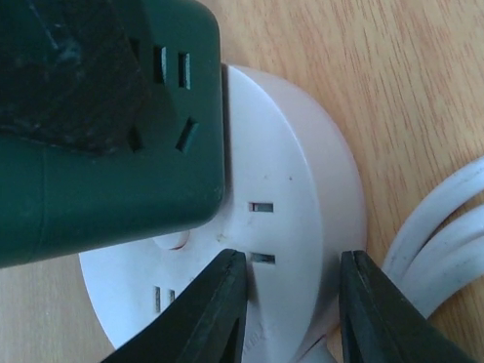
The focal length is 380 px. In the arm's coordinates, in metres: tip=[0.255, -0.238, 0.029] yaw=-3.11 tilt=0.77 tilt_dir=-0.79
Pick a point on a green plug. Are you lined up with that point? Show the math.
Green plug: at (110, 187)
Going straight down, the gripper lands at: (295, 271)
Offset right in the image: about -0.009 m
Offset up in the image: about 0.022 m
Image right, in the arm's axes = (cos(yaw), sin(yaw)) = (cos(-3.11), sin(-3.11)) = (-1.000, -0.032)
Image up, in the arm's axes = (-sin(yaw), cos(yaw)) = (0.032, -1.000)
Move = offset right * image right + offset up * image up = -0.009 * (-1.000, -0.032) + 0.022 * (0.032, -1.000) = (0.010, -0.022) m
Goal = tip + move = (0.255, -0.238) + (0.010, -0.022) = (0.265, -0.260) m
Distance to move = sqrt(0.010^2 + (-0.022)^2) = 0.024 m
Lined up (within 0.02 m)? 0.024 >= 0.02, so no
